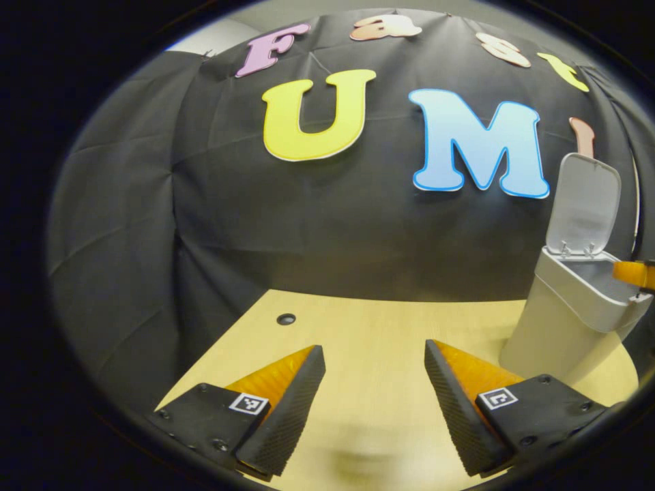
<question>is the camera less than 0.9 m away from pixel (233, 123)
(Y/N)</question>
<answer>Y</answer>
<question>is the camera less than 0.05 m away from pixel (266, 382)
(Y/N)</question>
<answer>N</answer>
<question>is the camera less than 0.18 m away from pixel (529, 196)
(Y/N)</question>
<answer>N</answer>
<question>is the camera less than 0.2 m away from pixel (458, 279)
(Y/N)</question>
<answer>N</answer>
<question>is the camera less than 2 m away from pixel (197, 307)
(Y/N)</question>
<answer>Y</answer>
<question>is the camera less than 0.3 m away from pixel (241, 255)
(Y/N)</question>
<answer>N</answer>
